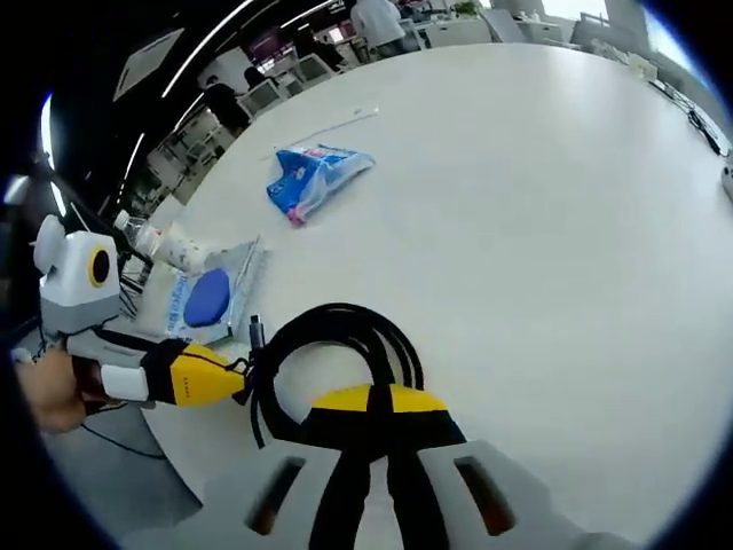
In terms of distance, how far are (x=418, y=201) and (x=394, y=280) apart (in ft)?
0.24

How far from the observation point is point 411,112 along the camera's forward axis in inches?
10.98

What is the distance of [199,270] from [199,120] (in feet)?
17.29

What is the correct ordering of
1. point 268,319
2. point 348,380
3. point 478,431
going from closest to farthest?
point 478,431 < point 348,380 < point 268,319

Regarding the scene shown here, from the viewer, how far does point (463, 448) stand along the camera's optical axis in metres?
0.06

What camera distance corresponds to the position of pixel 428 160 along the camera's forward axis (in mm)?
211

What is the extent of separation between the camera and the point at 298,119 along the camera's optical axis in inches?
19.06

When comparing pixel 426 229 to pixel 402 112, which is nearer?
pixel 426 229

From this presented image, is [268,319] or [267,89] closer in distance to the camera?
[268,319]

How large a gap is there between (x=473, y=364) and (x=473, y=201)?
120 millimetres

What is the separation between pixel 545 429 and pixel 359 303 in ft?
0.47

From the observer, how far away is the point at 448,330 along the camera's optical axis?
0.13 metres

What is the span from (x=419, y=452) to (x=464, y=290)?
0.10 meters

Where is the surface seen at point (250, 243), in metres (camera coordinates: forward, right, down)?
(0.237, -0.138, -0.039)

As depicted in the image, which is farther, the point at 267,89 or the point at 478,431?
the point at 267,89

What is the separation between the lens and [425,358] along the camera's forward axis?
5.16 inches

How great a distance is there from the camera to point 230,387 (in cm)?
11.5

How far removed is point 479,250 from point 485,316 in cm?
4.6

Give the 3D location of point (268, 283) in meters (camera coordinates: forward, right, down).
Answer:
(0.214, -0.103, 0.004)

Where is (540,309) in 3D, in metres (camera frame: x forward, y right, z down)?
(0.116, 0.093, 0.017)

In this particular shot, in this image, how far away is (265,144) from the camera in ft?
1.58

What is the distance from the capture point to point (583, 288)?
0.354 ft

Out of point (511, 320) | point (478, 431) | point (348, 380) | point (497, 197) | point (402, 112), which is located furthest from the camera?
point (402, 112)
